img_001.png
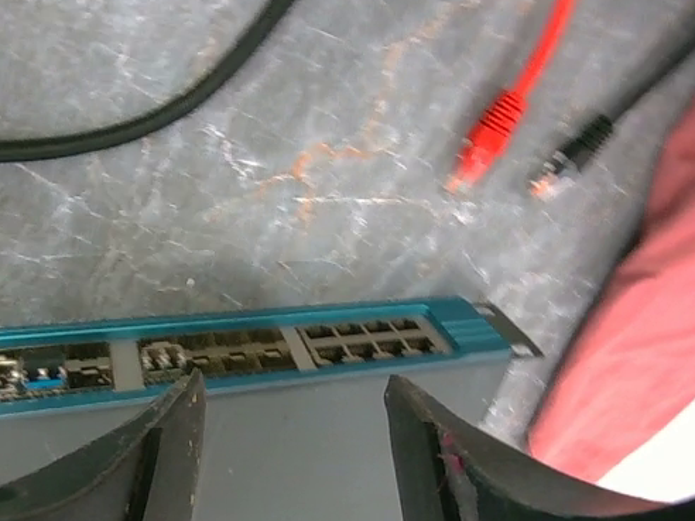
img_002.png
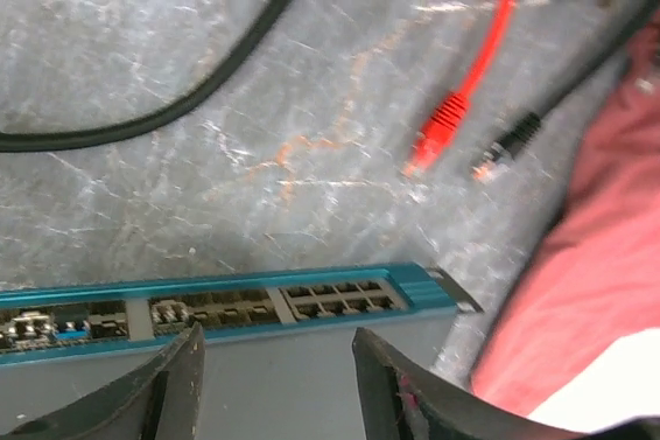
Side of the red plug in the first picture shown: right.
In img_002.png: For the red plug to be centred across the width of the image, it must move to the left.
